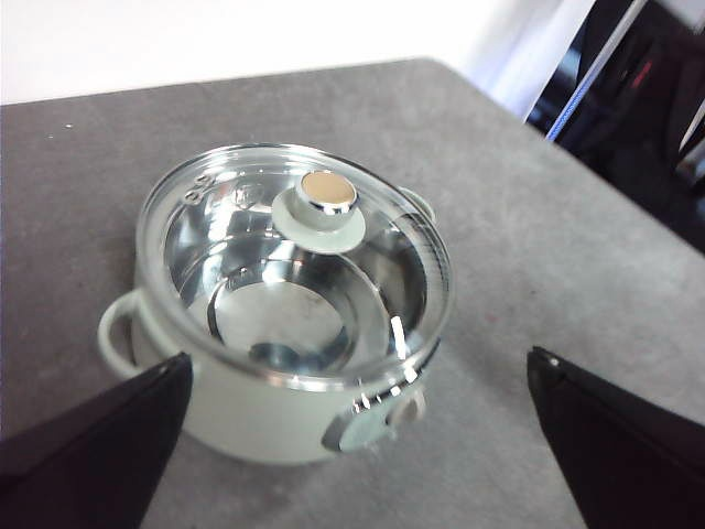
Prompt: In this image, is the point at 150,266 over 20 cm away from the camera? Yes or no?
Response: yes

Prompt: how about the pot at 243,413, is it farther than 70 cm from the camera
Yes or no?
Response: no

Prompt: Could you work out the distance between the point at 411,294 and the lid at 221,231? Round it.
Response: approximately 17 cm

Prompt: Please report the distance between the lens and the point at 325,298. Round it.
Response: approximately 49 cm

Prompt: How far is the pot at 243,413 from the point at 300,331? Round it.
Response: approximately 15 cm

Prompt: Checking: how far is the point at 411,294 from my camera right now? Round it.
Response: approximately 44 cm

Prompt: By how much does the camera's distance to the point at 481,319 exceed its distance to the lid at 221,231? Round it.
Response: approximately 16 cm

